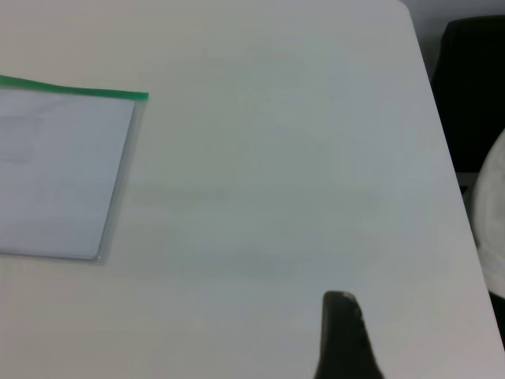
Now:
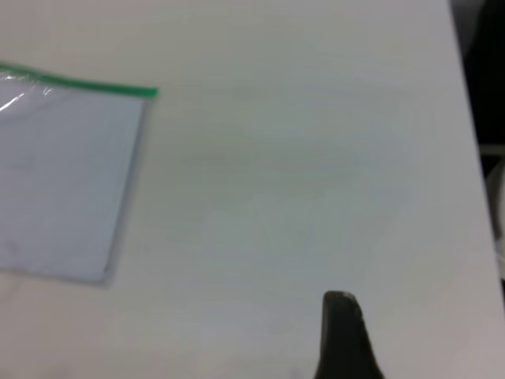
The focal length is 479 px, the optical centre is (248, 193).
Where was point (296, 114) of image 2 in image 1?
[277, 115]
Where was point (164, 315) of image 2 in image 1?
[152, 290]
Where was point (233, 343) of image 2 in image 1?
[221, 315]
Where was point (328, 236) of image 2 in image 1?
[311, 218]
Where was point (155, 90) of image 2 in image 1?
[146, 94]
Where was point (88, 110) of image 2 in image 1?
[82, 111]
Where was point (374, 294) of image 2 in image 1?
[357, 269]
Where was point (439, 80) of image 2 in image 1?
[405, 89]
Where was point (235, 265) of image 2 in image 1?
[222, 244]
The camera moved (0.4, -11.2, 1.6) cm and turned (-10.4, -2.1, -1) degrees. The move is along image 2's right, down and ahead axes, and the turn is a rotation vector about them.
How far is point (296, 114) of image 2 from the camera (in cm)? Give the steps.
Same point in image 1: (277, 115)
Lens distortion: small
With the camera's turn undone = (277, 115) rotated by (10.4, 2.1, 1) degrees = (299, 22)
Disparity in y = 22 - 114 = -92 px
Pixels from centre = 22 - 193 = -171 px
Depth = (focal length * move down - pixels from centre * move ahead) / disparity = (479 * (-11.2) - (-171) * 1.6) / (-92) = (-5364.8 - (-273.6)) / (-92) = -5091.2 / (-92) = 55.3 cm
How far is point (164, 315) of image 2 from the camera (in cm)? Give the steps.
Same point in image 1: (152, 290)
Lens distortion: small
With the camera's turn undone = (152, 290) rotated by (10.4, 2.1, 1) degrees = (171, 200)
Disparity in y = 200 - 315 = -115 px
Pixels from centre = 200 - 193 = 7 px
Depth = (focal length * move down - pixels from centre * move ahead) / disparity = (479 * (-11.2) - 7 * 1.6) / (-115) = (-5364.8 - 11.2) / (-115) = -5376 / (-115) = 46.7 cm
